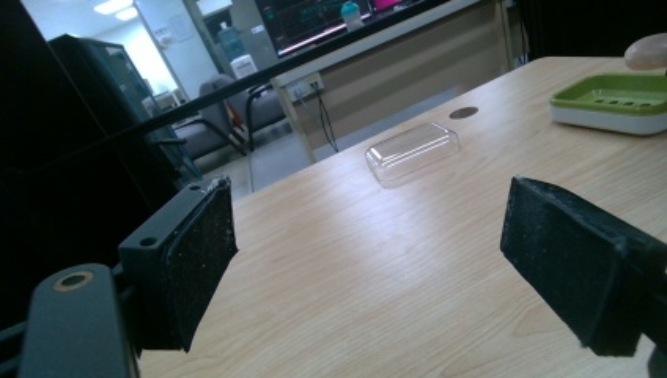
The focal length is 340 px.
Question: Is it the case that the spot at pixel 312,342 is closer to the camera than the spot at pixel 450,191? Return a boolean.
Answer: true

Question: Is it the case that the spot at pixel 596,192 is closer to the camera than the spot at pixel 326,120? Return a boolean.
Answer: true

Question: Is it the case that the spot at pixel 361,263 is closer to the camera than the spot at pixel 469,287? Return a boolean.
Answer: false

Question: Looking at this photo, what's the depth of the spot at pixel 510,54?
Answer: ~1718mm

